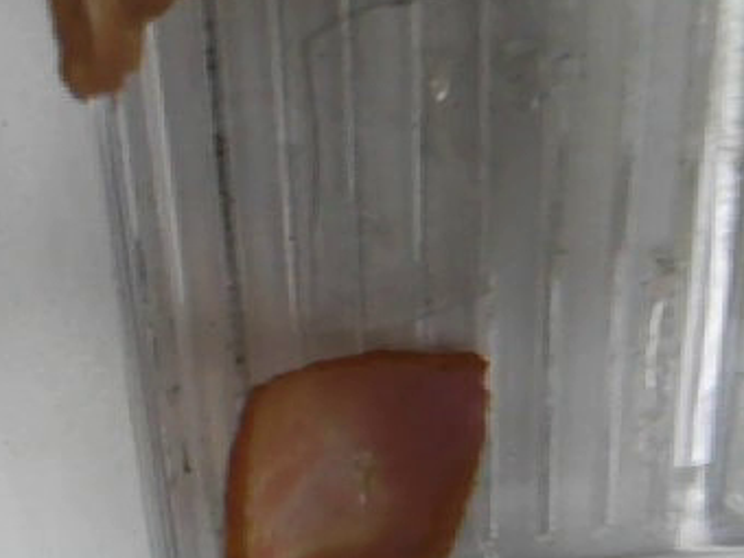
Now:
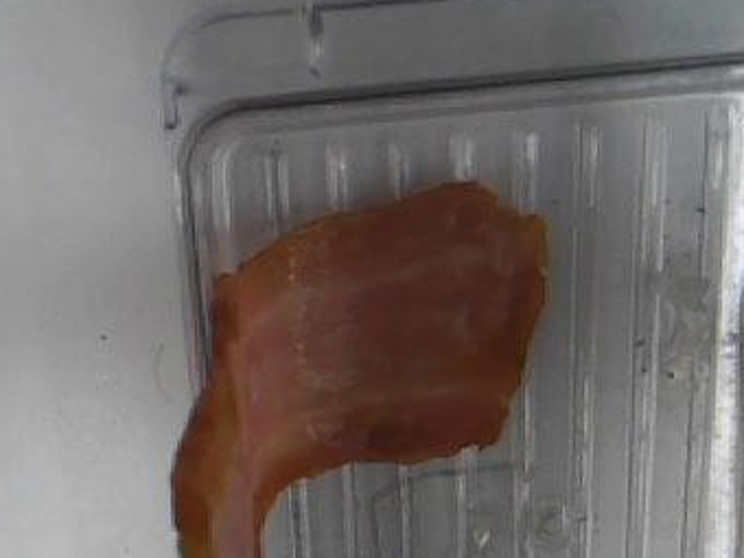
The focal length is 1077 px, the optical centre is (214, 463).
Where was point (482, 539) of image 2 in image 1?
[440, 93]
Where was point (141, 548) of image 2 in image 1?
[13, 115]
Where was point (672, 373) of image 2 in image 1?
out of view
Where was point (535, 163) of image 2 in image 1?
out of view
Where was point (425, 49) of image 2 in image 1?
out of view
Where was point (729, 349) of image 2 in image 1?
out of view
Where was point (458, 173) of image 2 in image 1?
out of view
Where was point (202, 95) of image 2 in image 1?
out of view
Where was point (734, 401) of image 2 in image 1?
out of view
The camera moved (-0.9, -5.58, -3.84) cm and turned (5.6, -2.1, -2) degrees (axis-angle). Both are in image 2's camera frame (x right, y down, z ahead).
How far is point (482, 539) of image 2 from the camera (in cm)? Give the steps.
In image 1: (440, 93)
Lens distortion: small
With the camera's turn undone = (440, 93) rotated by (-5.6, 2.1, 2) degrees = (485, 213)
Parallax in y = 213 - 539 = -326 px
Pixels from centre = 213 - 463 = -250 px
Depth = (focal length * move down - pixels from centre * move ahead) / parallax = (1077 * (-5.58) - (-250) * (-3.84)) / (-326) = (-6009.66 - 960) / (-326) = -6969.66 / (-326) = 21.4 cm
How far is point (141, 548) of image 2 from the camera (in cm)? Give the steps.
In image 1: (13, 115)
Lens distortion: small
With the camera's turn undone = (13, 115) rotated by (-5.6, 2.1, 2) degrees = (68, 224)
Parallax in y = 224 - 548 = -324 px
Pixels from centre = 224 - 463 = -239 px
Depth = (focal length * move down - pixels from centre * move ahead) / parallax = (1077 * (-5.58) - (-239) * (-3.84)) / (-324) = (-6009.66 - 917.76) / (-324) = -6927.42 / (-324) = 21.4 cm
